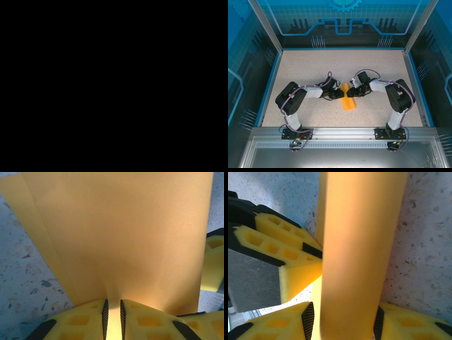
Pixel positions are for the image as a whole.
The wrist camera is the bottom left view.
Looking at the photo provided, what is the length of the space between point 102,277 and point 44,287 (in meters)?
0.032

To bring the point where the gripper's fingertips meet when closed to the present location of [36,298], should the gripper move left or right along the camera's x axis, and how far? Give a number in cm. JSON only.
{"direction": "left", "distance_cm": 3.7}

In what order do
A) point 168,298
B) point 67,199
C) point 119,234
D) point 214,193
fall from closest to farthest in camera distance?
1. point 67,199
2. point 119,234
3. point 168,298
4. point 214,193

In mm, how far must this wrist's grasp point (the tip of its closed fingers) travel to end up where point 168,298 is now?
55

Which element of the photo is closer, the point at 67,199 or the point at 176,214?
the point at 67,199

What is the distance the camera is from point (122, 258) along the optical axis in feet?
0.289

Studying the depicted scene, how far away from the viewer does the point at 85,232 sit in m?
0.072

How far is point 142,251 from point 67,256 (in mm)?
50

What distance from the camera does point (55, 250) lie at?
66 mm

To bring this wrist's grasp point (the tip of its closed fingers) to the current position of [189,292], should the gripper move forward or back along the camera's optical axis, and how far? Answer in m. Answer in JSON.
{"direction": "forward", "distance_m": 0.032}

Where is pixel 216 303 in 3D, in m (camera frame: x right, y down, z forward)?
(0.277, 0.128, 0.357)

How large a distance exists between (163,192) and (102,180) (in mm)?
44

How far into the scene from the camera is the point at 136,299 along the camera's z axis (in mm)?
104

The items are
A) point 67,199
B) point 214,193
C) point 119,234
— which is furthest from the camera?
point 214,193

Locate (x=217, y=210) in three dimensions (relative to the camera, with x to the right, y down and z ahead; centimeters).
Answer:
(16.1, -6.9, 20.7)

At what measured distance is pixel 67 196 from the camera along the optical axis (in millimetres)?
62

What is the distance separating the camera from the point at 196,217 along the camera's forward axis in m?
0.106

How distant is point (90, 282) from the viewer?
8.1 centimetres

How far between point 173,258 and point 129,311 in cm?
6.2

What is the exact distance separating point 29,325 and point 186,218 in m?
0.121

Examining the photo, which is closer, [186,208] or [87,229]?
[87,229]

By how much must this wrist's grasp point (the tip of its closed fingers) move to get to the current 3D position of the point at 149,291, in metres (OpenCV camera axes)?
(0.029, -0.006, 0.015)

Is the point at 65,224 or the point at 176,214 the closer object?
the point at 65,224

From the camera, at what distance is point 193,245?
0.363 ft

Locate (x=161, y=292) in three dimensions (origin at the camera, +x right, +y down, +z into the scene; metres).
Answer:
(0.042, 0.031, 0.114)

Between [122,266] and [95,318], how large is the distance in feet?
0.122

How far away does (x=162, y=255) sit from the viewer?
104 mm
